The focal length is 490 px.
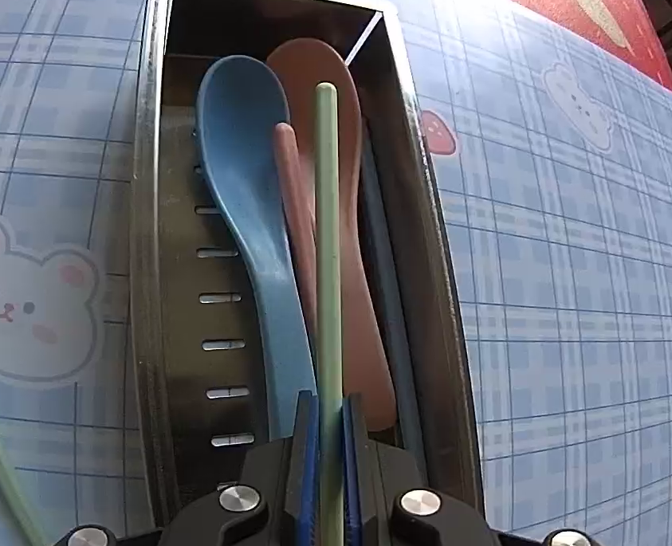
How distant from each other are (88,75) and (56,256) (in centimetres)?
7.5

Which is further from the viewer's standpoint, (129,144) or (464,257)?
(464,257)

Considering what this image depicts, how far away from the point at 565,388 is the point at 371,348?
0.114 m

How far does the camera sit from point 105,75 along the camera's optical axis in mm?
167

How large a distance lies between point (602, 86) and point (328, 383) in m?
0.311

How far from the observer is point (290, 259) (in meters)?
0.157

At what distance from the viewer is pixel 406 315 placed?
0.534 ft

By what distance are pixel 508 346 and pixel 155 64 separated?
17.5 cm

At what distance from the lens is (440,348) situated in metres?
0.147

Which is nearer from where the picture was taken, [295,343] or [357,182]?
[295,343]

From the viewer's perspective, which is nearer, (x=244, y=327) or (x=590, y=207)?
(x=244, y=327)

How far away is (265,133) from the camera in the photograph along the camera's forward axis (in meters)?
0.168

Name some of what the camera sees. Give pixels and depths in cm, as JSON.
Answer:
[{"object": "long green chopstick", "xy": [328, 259], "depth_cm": 12.1}, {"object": "pink chopstick", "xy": [295, 194], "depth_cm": 16.2}, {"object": "blue spoon", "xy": [250, 179], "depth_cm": 16.5}, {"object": "steel tray", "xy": [147, 226], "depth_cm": 12.0}]

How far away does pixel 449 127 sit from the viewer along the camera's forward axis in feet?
0.734

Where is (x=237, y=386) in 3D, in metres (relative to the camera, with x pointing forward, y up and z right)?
(0.156, -0.037, -0.032)

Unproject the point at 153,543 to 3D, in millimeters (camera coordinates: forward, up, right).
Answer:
(70, -46, -31)

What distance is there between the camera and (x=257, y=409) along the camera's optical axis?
15.6 centimetres

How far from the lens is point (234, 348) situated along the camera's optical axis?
0.159 meters
